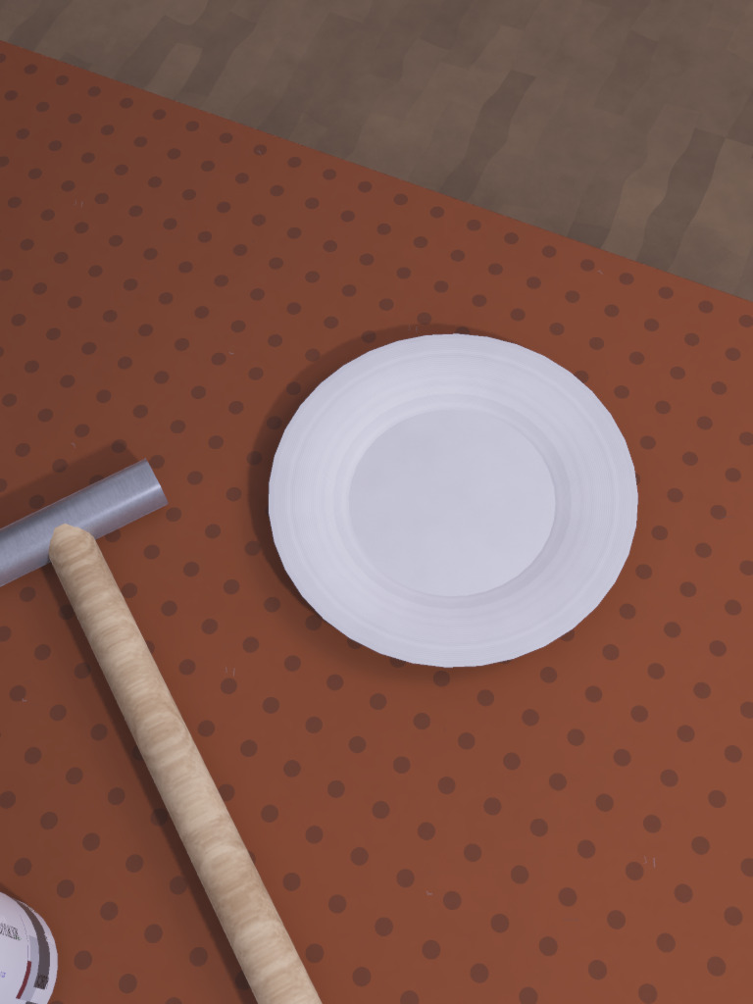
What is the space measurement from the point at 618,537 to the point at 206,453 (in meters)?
0.23

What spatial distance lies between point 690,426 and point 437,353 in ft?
0.47

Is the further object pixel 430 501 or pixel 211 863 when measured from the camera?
pixel 430 501

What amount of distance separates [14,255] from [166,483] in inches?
7.29

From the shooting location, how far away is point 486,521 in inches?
26.28

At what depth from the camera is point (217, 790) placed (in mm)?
602

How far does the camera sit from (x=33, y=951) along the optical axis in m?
0.55

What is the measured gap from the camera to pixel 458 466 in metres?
0.68

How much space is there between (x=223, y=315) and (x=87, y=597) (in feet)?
0.63

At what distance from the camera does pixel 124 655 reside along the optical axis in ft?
2.04

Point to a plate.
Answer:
(453, 500)

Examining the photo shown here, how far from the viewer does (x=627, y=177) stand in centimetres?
175.7

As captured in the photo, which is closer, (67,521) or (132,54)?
(67,521)

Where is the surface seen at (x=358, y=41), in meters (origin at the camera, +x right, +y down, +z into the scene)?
(-0.027, -0.686, 1.884)

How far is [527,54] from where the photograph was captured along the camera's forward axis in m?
1.86

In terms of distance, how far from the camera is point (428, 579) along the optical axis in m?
0.66

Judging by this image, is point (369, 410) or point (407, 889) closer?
point (407, 889)

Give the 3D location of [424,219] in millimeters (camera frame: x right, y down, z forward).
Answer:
(28, -169, 757)
